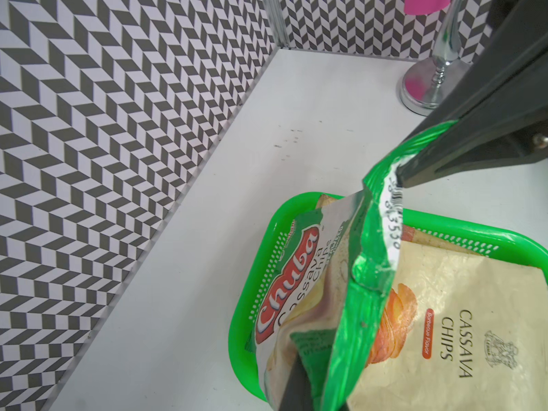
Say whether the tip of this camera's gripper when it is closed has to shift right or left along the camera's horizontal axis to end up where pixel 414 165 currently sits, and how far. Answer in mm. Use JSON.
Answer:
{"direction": "right", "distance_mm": 53}

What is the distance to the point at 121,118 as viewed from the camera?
466 mm

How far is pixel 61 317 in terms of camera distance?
0.471 metres

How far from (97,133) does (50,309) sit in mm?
313

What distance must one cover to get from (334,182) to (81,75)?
0.458m

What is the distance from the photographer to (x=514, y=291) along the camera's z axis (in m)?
0.221

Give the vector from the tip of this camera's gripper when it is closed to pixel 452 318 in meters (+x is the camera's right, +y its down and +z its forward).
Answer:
(0.184, 0.060, 0.134)

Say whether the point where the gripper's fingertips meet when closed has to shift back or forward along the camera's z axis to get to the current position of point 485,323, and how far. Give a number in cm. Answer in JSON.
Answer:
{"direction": "forward", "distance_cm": 12.3}

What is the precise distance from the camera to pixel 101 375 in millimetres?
457

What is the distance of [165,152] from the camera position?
549 mm

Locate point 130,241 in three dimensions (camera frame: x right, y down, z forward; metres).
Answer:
(-0.311, 0.077, 0.534)

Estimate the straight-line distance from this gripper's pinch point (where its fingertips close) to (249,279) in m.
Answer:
0.256

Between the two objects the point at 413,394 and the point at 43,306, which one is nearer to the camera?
the point at 413,394

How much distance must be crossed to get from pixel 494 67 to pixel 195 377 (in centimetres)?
50.1

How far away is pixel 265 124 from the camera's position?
60.1 centimetres

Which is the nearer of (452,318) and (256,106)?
(452,318)

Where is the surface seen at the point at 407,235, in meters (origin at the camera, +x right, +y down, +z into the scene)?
(0.173, 0.036, 0.281)

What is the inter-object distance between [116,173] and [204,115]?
235mm

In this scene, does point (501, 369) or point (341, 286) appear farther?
point (501, 369)

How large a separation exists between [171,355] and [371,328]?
1.549 ft

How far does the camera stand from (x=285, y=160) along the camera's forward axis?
527 millimetres

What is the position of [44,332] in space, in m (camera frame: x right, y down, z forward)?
(-0.419, 0.218, 0.455)

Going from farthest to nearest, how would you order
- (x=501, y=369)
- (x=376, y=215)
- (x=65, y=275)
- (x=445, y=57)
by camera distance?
(x=65, y=275), (x=445, y=57), (x=501, y=369), (x=376, y=215)

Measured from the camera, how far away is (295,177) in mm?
499

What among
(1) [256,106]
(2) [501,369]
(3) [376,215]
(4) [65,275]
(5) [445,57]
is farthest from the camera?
(1) [256,106]

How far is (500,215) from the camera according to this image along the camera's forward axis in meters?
0.346

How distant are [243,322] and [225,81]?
0.553 m
